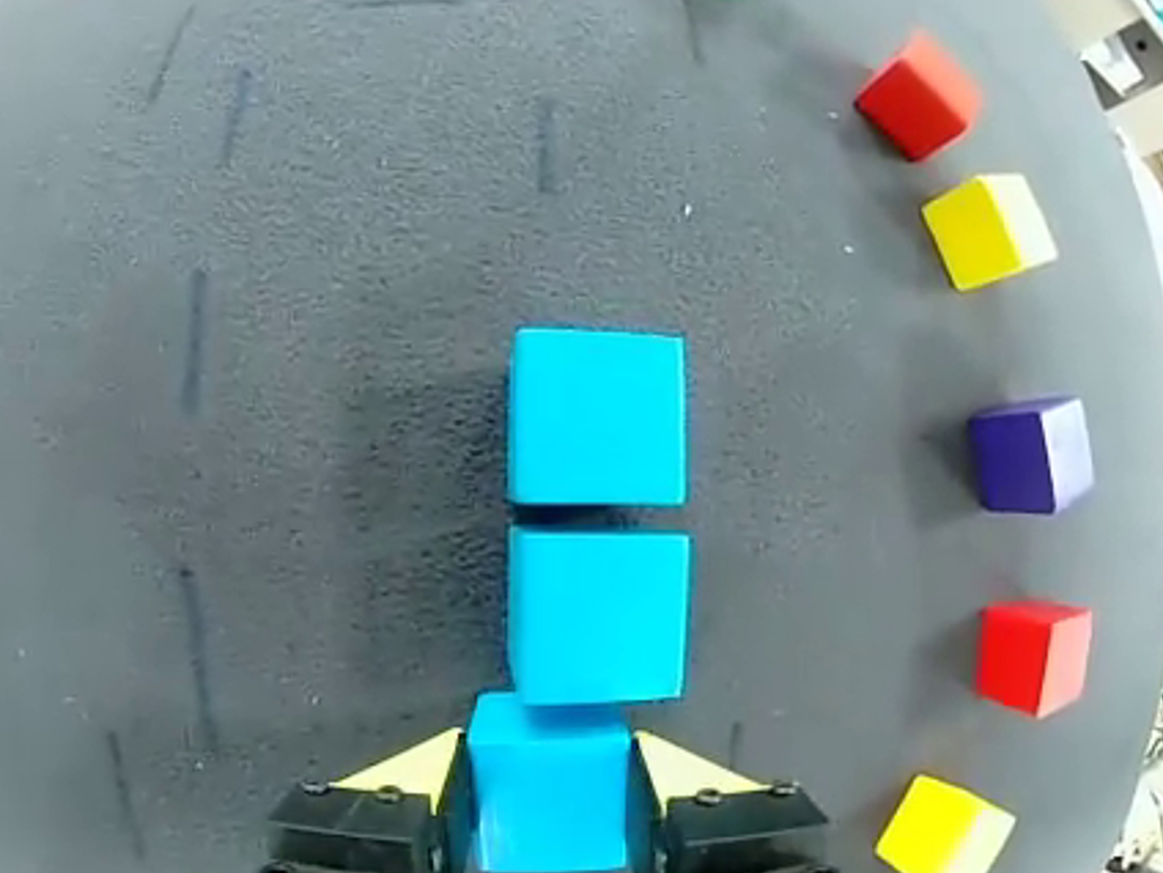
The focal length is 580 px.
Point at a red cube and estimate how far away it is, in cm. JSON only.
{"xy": [920, 97], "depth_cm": 11.2}
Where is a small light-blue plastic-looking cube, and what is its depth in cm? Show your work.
Pixel: (596, 396)
Edge pixels: (511, 415), (684, 415)
Size in the image = 684 − 511 = 173 px
Actual size ≈ 3.0 cm
Depth = focal length × actual size ÷ size in the image = 580 × 3.0 ÷ 173 = 10.1 cm
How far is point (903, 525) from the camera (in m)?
0.14
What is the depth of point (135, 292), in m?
0.11
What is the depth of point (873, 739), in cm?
14.1
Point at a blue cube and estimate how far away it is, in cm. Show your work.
Pixel: (596, 597)
Edge pixels: (508, 615), (686, 621)
Size in the image = √((686 − 508)² + (621 − 615)²) = 178 px
Actual size ≈ 3.1 cm
Depth = focal length × actual size ÷ size in the image = 580 × 3.1 ÷ 178 = 10.1 cm
